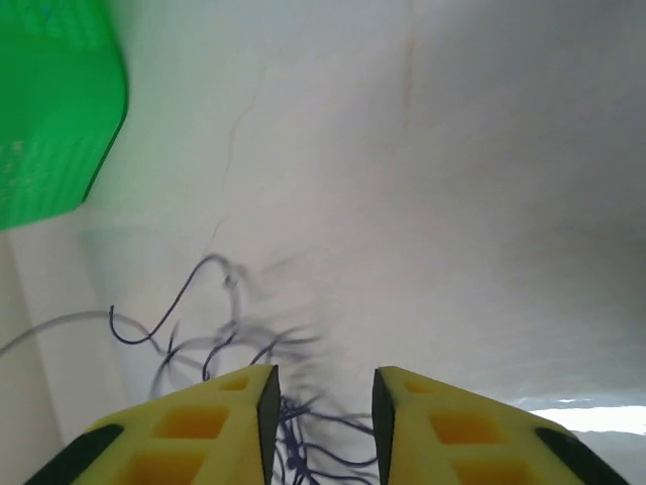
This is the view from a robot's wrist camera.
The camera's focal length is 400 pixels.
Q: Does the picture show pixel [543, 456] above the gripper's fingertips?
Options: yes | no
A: no
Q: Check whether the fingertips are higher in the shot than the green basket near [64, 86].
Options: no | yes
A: no
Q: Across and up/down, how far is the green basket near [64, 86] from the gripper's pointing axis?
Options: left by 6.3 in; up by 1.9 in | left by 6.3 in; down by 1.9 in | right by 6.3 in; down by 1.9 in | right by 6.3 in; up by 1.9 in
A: left by 6.3 in; up by 1.9 in
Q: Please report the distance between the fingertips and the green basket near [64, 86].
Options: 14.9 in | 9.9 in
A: 9.9 in
